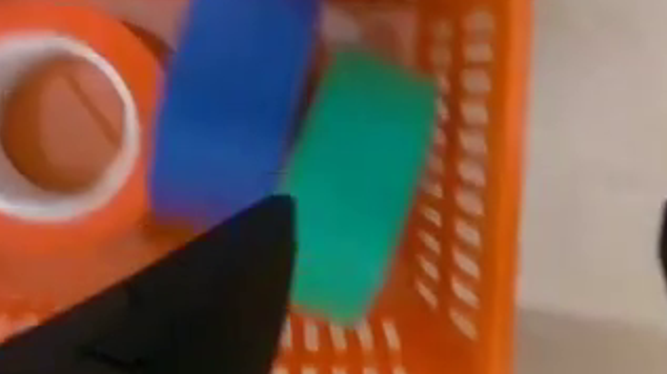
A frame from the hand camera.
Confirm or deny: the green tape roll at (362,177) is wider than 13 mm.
Yep.
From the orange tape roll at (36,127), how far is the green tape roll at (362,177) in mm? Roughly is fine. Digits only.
103
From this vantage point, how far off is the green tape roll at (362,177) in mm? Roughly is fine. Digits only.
133
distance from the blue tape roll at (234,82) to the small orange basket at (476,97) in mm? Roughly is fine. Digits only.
57
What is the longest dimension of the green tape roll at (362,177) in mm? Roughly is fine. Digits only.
54
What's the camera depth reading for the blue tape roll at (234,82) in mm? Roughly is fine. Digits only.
130
